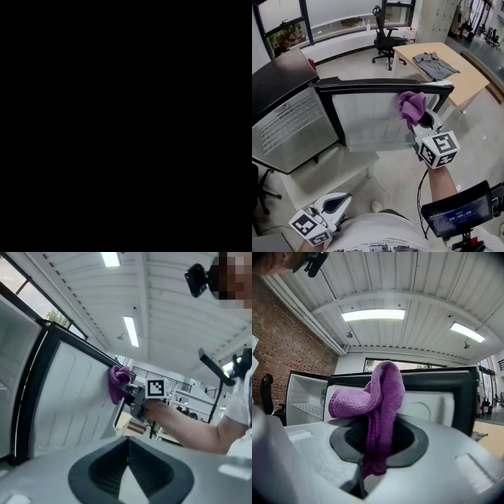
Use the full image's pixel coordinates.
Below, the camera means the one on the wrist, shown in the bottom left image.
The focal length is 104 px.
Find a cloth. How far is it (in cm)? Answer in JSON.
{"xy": [118, 382], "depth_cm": 36.6}
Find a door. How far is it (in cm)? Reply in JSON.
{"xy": [76, 400], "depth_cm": 30.6}
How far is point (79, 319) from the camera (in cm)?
253.0
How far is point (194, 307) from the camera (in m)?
1.264
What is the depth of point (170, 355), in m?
3.179
